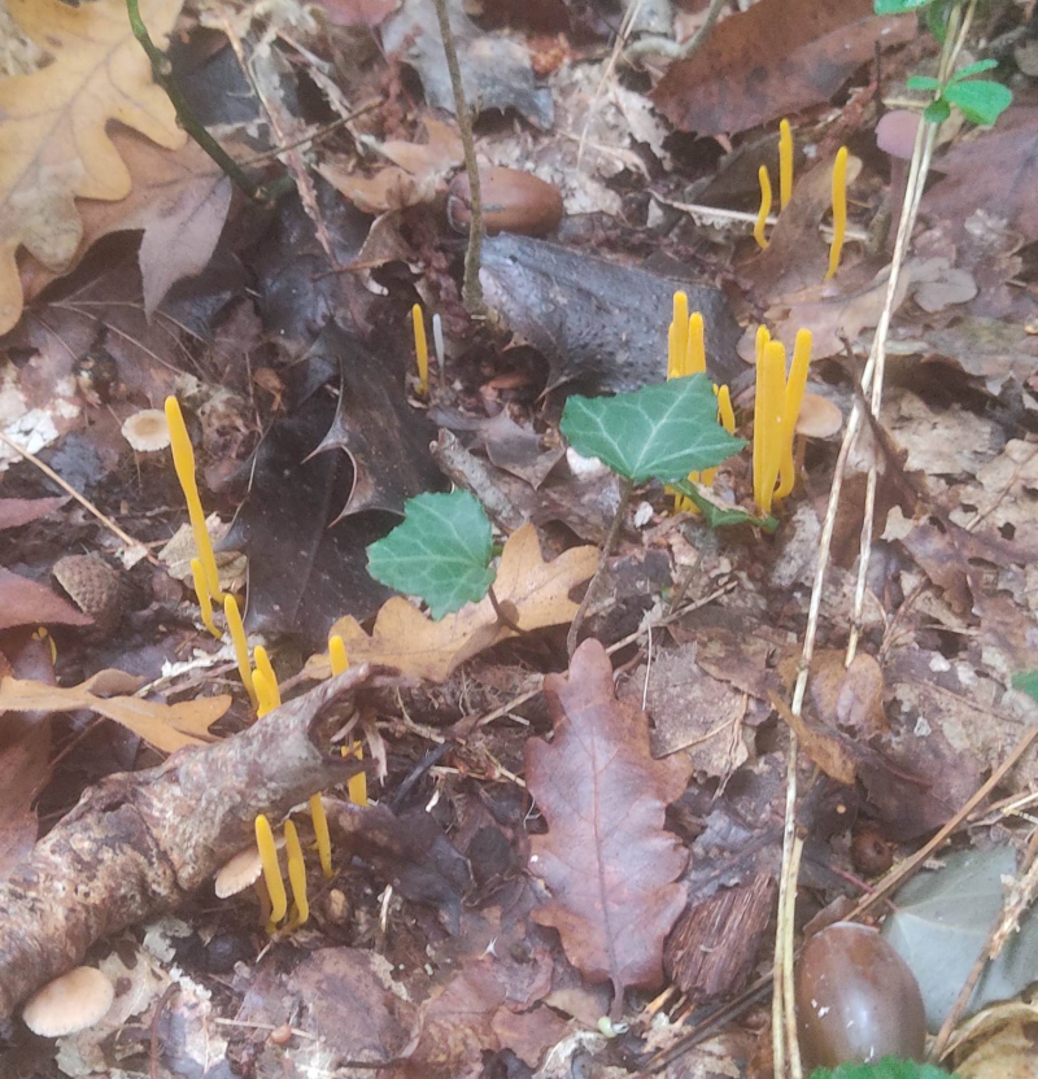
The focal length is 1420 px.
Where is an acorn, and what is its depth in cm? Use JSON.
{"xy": [856, 1000], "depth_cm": 20.9}
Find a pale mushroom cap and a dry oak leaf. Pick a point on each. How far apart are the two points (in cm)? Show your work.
Pale mushroom cap: pixel (69, 1003), depth ~ 20.4 cm
Dry oak leaf: pixel (606, 829), depth ~ 23.1 cm
Gap across the image ~ 8.1 cm
Depth gap = 23.1 - 20.4 = 2.7 cm
Straight-line distance = sqrt(gap across the image**2 + depth gap**2) = sqrt(8.1**2 + 2.7**2) = 8.5 cm
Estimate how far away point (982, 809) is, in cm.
24.0
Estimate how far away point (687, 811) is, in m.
0.24
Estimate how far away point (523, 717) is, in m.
0.25
